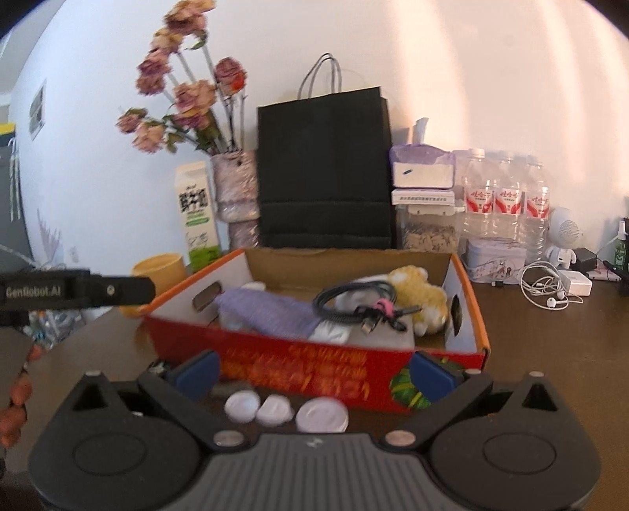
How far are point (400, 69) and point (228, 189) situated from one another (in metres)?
0.440

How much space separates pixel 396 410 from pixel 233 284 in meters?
0.314

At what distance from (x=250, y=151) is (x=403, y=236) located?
34.3 centimetres

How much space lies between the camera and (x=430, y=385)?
10.5 cm

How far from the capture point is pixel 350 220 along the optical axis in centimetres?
51.1

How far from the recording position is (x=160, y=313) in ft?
0.987

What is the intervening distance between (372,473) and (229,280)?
41.4cm

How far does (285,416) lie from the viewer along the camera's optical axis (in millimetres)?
224

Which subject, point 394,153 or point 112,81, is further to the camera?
point 112,81

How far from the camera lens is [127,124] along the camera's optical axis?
1.697 feet

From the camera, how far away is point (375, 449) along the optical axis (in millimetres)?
52

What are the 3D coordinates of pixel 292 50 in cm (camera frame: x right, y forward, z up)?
(-5.2, 50.7, 53.0)

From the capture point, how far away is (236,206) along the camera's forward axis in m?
0.577

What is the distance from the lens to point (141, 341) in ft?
1.171

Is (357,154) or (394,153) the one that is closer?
(394,153)

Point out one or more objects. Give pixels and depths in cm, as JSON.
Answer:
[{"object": "box", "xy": [275, 354], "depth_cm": 22.9}, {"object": "tin", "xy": [495, 259], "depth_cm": 41.9}]

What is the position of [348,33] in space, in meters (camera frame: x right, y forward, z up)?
(0.071, 0.452, 0.537)

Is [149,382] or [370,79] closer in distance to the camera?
[149,382]
